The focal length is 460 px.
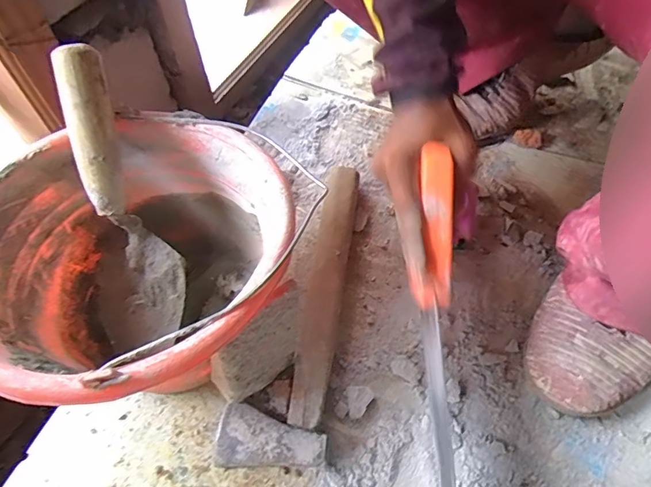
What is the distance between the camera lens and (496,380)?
1.381ft

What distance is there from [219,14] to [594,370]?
0.72m

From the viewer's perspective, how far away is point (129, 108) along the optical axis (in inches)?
15.00

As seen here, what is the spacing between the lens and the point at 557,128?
1.965 feet

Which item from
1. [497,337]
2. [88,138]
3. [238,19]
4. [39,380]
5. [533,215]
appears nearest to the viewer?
[39,380]

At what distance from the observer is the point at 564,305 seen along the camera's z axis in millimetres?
415

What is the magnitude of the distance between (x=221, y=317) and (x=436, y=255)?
172mm

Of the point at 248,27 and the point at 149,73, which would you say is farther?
the point at 248,27

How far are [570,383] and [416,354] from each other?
12.9 cm

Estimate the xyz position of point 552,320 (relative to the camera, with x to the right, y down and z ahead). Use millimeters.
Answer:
(206, 70, 416)

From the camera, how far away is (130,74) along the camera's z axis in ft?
1.79

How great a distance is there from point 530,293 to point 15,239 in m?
0.48

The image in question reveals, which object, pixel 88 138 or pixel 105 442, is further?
pixel 105 442

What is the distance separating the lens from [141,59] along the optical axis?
54.2 cm

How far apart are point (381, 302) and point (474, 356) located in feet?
0.34

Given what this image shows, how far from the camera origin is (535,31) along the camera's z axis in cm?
50.5

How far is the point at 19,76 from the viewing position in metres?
0.41

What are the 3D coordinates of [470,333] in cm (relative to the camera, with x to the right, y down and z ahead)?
(14.1, 8.8, 44.5)

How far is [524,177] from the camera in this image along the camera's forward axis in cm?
55.5

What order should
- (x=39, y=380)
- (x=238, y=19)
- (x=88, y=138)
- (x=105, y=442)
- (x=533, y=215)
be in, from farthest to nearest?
(x=238, y=19), (x=533, y=215), (x=105, y=442), (x=88, y=138), (x=39, y=380)

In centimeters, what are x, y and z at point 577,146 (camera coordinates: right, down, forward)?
(31.8, -12.2, 57.8)

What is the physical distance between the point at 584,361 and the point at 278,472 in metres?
0.28

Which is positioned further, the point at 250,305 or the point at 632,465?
the point at 632,465
